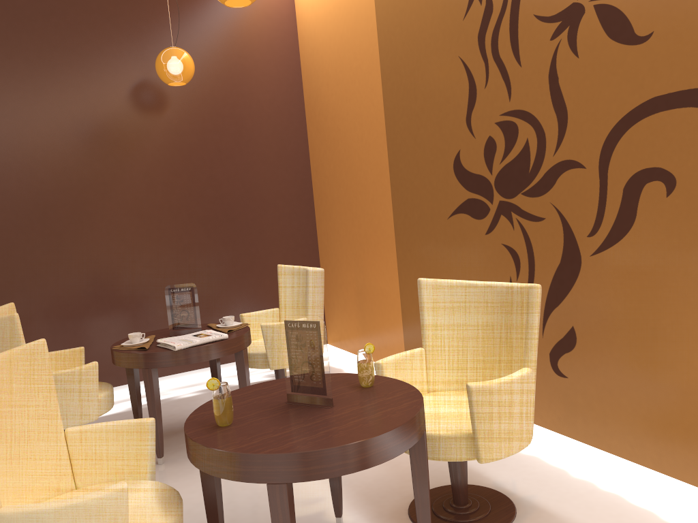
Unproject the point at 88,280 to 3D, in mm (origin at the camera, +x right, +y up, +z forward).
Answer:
(-2132, -159, 4956)

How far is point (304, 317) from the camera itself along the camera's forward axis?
87.3 inches

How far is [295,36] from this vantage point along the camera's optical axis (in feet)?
18.9

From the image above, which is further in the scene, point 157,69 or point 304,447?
point 157,69

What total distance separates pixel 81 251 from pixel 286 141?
6.82 ft

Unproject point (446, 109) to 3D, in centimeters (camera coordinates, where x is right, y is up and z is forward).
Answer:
(61, 95, 378)

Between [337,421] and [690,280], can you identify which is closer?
[337,421]

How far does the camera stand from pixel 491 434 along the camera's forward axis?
2353 mm

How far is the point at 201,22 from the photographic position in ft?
17.6

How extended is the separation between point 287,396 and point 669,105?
191 cm

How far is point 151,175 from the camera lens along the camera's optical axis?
17.0 ft

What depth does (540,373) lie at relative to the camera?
3.30 m

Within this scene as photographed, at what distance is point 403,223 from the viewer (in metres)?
4.42

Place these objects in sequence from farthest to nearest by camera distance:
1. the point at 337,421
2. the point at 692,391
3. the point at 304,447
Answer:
1. the point at 692,391
2. the point at 337,421
3. the point at 304,447

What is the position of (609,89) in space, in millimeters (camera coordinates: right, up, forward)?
(1158, 764, 2684)

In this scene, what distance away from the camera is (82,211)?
4.92 meters

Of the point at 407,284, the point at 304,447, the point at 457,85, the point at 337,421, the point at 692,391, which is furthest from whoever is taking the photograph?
the point at 407,284

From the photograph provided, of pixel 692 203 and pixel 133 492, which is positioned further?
pixel 692 203

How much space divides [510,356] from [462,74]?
1.76 meters

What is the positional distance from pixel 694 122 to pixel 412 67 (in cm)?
210

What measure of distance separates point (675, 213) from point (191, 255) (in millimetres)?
3994

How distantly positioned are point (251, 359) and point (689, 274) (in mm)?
2809

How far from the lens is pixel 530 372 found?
2.45 metres
